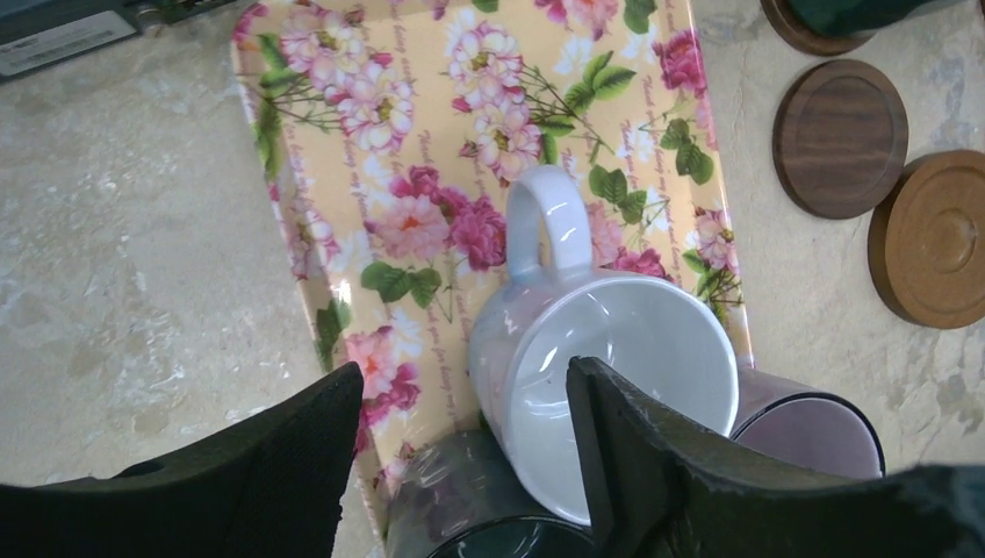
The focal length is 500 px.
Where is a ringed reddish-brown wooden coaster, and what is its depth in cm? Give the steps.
Location: (839, 127)
Edge pixels: (840, 61), (840, 217)
Size in pixels = 217 - 61 = 156 px
Real size ~ 8.8 cm
Distance = focal length * real size / size in pixels = 500 * 8.8 / 156 = 28.2 cm
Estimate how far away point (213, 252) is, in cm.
22.0
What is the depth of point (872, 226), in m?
0.298
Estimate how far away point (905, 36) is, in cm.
29.3
